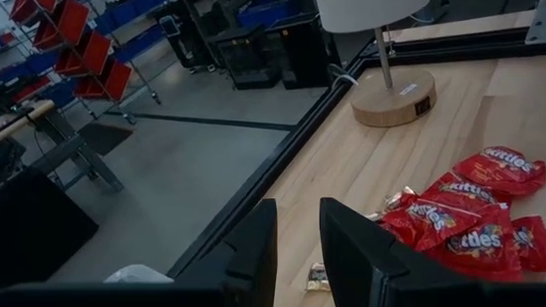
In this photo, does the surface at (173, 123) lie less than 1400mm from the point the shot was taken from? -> Nope
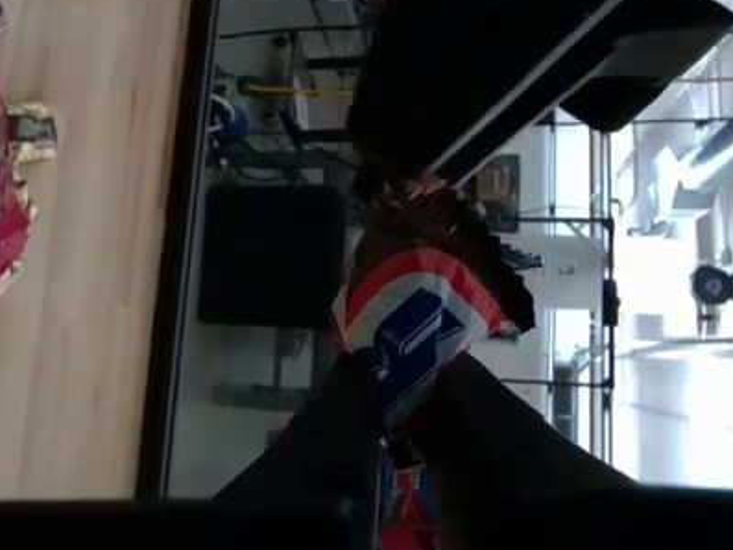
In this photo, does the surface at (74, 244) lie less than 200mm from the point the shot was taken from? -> Nope
